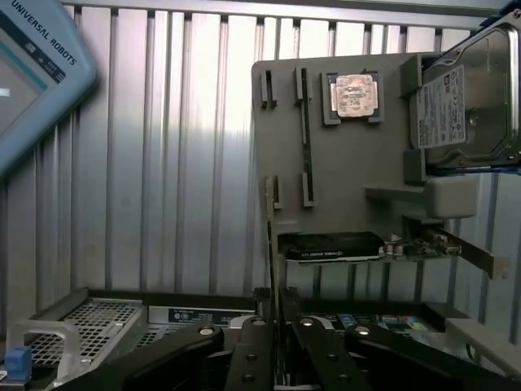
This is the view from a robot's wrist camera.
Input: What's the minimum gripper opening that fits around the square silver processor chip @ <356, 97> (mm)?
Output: Just about 43 millimeters.
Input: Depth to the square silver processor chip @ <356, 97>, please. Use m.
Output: It's about 0.336 meters away.
